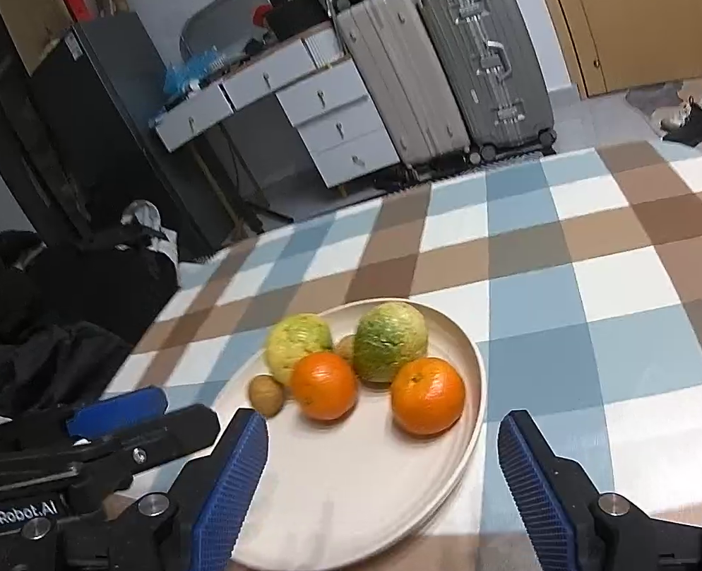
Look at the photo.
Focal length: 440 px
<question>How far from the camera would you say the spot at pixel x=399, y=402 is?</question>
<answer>219 millimeters</answer>
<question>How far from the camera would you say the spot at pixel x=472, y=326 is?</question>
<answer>284 millimeters</answer>
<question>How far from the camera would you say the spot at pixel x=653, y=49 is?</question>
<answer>1531 millimeters</answer>
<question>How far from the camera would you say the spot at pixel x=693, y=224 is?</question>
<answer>250 millimeters</answer>
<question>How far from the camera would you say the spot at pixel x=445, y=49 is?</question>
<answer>1414 millimeters</answer>
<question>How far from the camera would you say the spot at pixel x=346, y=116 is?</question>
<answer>1677 millimeters</answer>
